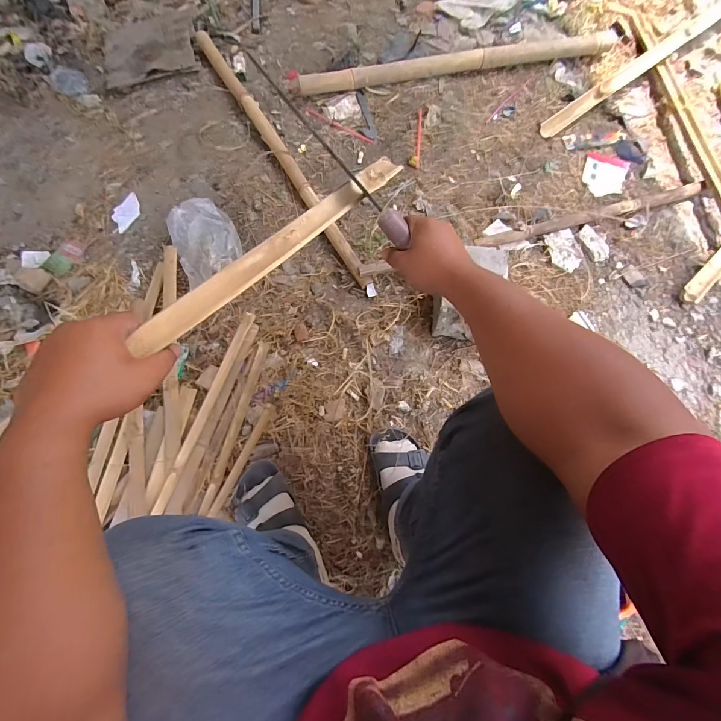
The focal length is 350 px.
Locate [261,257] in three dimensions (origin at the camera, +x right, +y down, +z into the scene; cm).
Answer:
(-11.5, -12.0, 40.3)

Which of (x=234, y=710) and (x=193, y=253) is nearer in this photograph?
(x=234, y=710)

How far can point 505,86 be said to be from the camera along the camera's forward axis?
3.237 ft

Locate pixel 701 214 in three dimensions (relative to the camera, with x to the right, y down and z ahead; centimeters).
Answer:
(89.5, -38.2, 90.9)

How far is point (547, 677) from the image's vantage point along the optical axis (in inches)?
10.57

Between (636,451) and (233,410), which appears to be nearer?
(636,451)

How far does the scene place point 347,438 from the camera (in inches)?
29.78

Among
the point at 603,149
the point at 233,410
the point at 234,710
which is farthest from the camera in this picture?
the point at 603,149

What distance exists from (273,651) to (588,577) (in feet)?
0.982

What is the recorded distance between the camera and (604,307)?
81.3 cm

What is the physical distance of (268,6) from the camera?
3.436ft

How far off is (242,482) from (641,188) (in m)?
1.214

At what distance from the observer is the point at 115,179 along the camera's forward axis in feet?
2.866

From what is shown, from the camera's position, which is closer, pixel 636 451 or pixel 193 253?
pixel 636 451

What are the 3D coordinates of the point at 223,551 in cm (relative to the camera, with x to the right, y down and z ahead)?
(-13.3, 18.6, 33.6)

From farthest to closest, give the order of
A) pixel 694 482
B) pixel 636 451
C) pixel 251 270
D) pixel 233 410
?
pixel 233 410, pixel 251 270, pixel 636 451, pixel 694 482

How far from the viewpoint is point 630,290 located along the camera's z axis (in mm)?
827

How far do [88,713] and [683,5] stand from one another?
6.465 ft

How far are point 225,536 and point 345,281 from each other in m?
0.634

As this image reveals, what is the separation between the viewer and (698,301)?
814 millimetres

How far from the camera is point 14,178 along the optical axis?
873mm

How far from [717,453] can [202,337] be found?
846 mm

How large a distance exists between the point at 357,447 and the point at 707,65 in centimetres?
150.4
